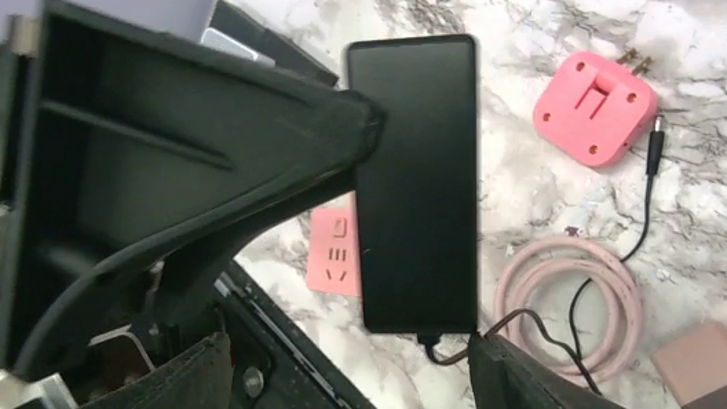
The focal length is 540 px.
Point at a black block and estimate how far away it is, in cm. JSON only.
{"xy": [413, 203], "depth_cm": 12.4}
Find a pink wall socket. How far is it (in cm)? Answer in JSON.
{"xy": [333, 252], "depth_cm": 37.8}
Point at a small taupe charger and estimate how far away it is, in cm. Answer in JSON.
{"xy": [709, 371], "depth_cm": 28.5}
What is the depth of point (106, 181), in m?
0.137
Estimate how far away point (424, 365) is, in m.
0.432
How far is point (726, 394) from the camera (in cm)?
27.9
